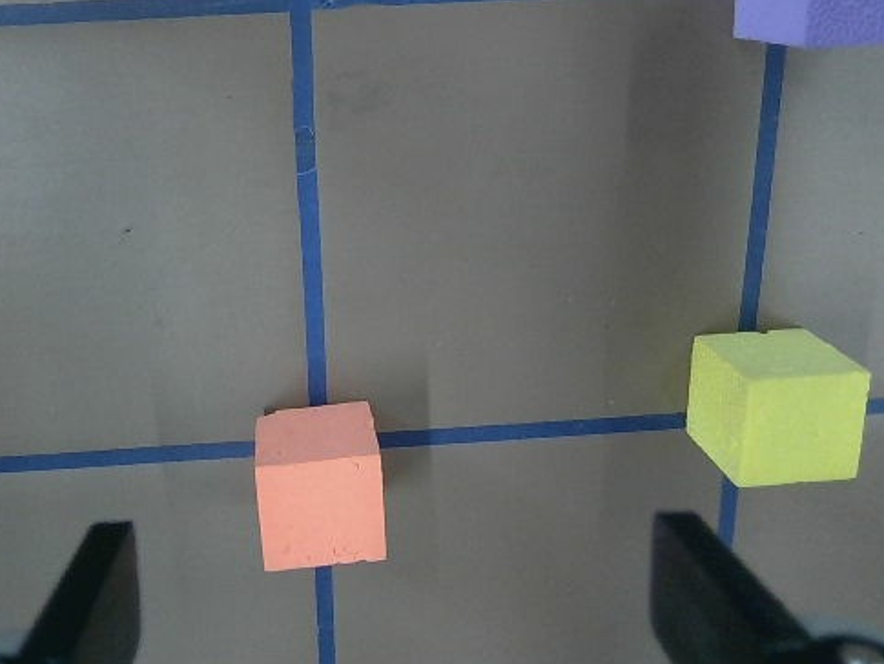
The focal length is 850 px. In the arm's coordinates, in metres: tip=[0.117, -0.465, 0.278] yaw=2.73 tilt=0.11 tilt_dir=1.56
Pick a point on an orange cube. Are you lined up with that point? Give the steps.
Orange cube: pixel (319, 486)
Where the gripper would land: (326, 226)
Offset right in the picture ≈ -0.007 m
Offset up in the picture ≈ -0.116 m
Picture right, in the arm's axes = (cos(yaw), sin(yaw)) = (cos(2.73), sin(2.73)) = (-0.916, 0.400)
Picture up, in the arm's axes = (-sin(yaw), cos(yaw)) = (-0.400, -0.916)
Move = offset right * picture right + offset up * picture up = -0.007 * (-0.916, 0.400) + (-0.116) * (-0.400, -0.916) = (0.053, 0.103) m
New position = tip + move = (0.117, -0.465) + (0.053, 0.103) = (0.170, -0.362) m
Length of the move = sqrt(0.053^2 + 0.103^2) = 0.116 m
Lined up (within 0.02 m)? 0.116 >= 0.02, so no
